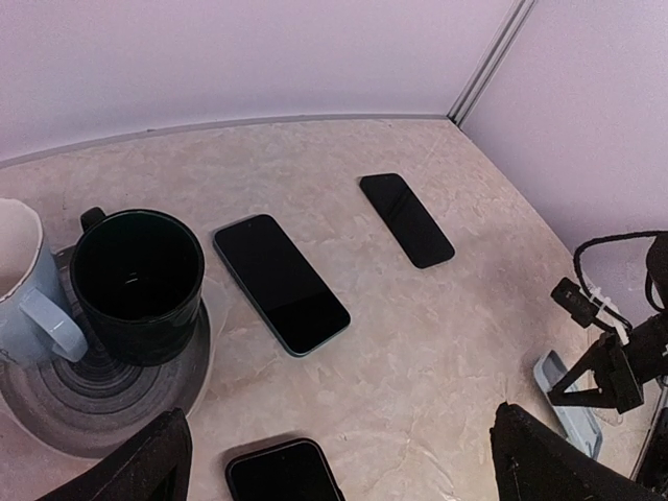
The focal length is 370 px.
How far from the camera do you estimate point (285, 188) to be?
1.426 ft

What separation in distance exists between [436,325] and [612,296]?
490 mm

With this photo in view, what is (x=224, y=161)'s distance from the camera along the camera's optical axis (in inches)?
16.94

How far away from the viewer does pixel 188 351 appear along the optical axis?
267 mm

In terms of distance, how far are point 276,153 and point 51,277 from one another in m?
0.340

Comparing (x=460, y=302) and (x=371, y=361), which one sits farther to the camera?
(x=460, y=302)

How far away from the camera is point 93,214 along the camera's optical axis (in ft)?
0.748

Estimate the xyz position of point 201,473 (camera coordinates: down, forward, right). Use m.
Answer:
(0.162, 0.223, -0.097)

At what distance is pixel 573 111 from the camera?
577 mm

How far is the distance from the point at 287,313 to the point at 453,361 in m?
0.178

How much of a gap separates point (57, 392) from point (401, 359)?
30.2 cm

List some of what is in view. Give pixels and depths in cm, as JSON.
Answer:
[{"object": "grey round coaster", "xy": [94, 402], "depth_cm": 21.6}, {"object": "pale blue mug", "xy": [26, 282], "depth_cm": 14.8}, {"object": "black mug", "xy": [136, 282], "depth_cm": 26.5}]

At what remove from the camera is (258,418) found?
265mm

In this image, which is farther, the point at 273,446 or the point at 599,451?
the point at 599,451

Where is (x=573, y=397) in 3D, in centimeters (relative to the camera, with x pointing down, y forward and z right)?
(14.9, 30.1, 24.3)

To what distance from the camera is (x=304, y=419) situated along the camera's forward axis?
0.276m

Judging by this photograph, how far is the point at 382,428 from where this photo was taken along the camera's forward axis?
291 millimetres

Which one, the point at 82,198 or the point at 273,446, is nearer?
the point at 273,446
